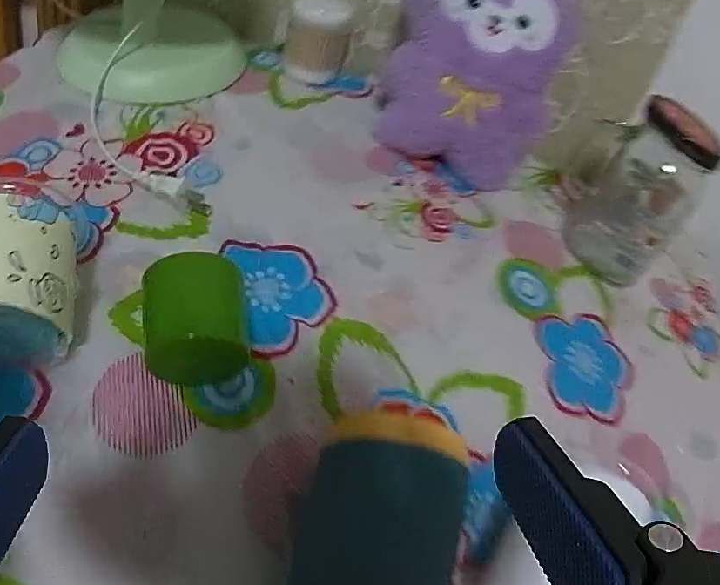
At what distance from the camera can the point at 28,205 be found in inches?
8.28

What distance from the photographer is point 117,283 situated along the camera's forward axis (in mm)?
276

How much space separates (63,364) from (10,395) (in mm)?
32

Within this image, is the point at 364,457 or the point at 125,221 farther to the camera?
the point at 125,221

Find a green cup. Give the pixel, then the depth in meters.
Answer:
(193,318), 0.224 meters

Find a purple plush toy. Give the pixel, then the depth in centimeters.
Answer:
(485,57), 35.9 centimeters

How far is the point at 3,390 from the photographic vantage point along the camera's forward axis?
0.22 metres

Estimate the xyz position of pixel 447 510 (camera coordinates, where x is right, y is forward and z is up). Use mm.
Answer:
(37, 198, -85)

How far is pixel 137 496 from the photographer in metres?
0.21

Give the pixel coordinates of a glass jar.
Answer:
[637,205]

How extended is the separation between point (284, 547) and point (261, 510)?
2.0 centimetres

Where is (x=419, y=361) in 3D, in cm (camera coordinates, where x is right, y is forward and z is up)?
(3.4, 30.5, -3.9)

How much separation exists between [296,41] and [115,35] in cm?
16.4

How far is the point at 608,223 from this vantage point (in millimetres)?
379

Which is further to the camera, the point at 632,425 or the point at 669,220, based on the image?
the point at 669,220

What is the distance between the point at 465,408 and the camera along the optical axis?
0.967 ft

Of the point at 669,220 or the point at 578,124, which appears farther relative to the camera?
the point at 578,124

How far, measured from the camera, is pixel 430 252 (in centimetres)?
36.6

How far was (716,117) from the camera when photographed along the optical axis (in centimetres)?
41.7

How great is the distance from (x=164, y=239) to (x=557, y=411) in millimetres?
262

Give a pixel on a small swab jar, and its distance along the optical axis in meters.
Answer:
[315, 35], 0.431 meters
